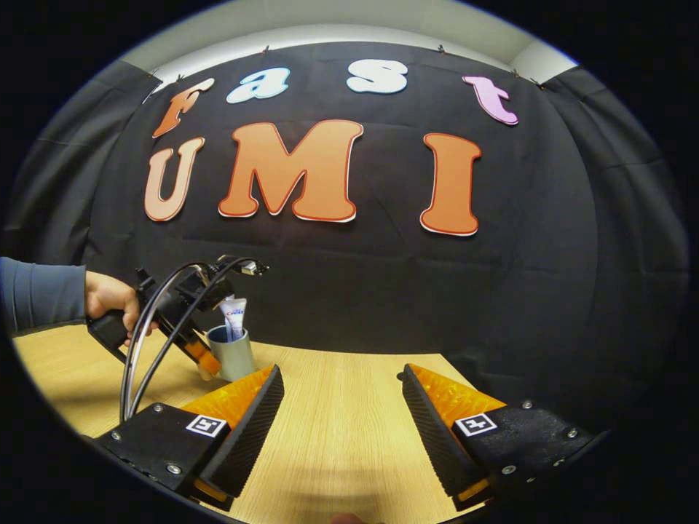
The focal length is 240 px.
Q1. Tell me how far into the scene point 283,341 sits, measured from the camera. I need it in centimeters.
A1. Close to 59.5 centimeters.

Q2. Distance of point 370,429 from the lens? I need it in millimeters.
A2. That's 281 millimeters.

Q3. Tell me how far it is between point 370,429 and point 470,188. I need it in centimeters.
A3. About 61.9 centimeters apart.

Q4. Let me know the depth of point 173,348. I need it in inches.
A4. It's roughly 17.3 inches from the lens.

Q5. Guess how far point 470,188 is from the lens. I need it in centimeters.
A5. Around 49.9 centimeters.

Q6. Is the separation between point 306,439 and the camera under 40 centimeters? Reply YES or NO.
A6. YES

